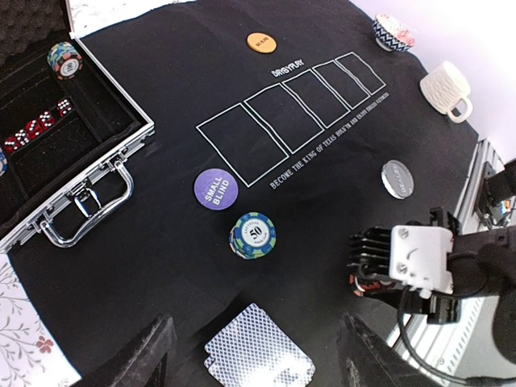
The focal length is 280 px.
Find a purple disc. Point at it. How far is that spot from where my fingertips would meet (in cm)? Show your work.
Where the fingertips would meet: pixel (256, 329), depth ≈ 9.4 cm
Purple disc: pixel (215, 187), depth ≈ 28.9 cm
Forward = object depth - fingertip depth = 28.9 - 9.4 = 19.5 cm
Right of the fingertips ≈ -4.3 cm
Down from the fingertips ≈ -5.5 cm
Total distance = sqrt(forward^2 + right^2 + down^2) = sqrt(19.5^2 + (-4.3)^2 + (-5.5)^2) = 20.7 cm
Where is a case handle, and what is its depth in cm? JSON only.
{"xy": [95, 218], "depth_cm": 23.5}
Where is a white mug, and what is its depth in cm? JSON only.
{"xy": [445, 86], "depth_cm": 46.5}
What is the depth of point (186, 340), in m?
0.22
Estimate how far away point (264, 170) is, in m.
0.32
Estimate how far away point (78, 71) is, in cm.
27.8
